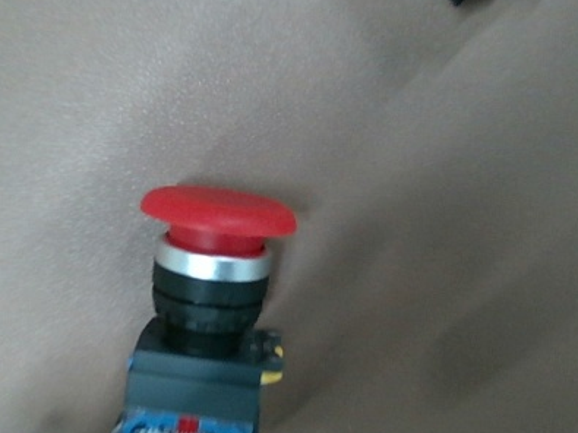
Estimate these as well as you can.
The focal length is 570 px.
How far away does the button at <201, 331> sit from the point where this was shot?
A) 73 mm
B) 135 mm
B)
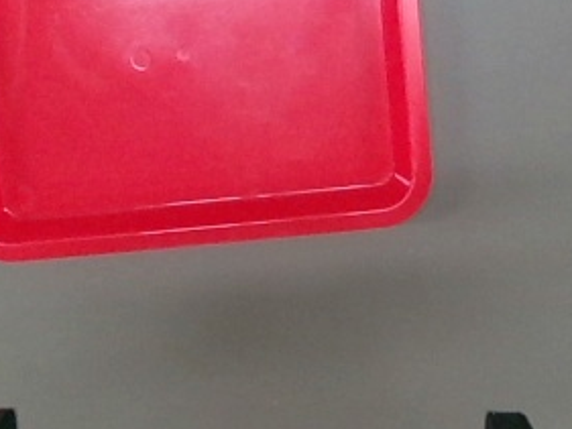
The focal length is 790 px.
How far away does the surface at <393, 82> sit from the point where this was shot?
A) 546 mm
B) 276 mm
A)
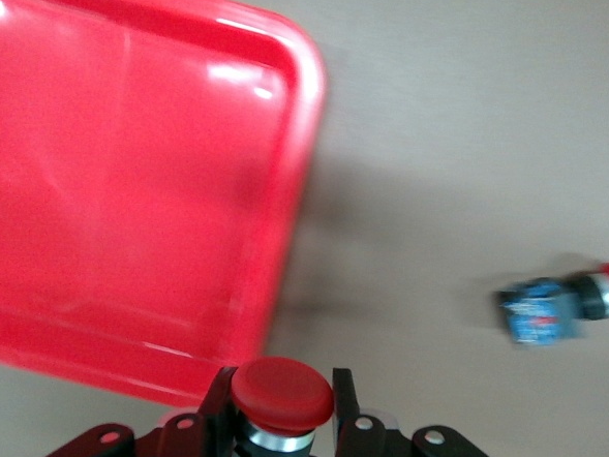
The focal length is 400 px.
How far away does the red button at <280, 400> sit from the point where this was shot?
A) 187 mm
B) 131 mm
B)
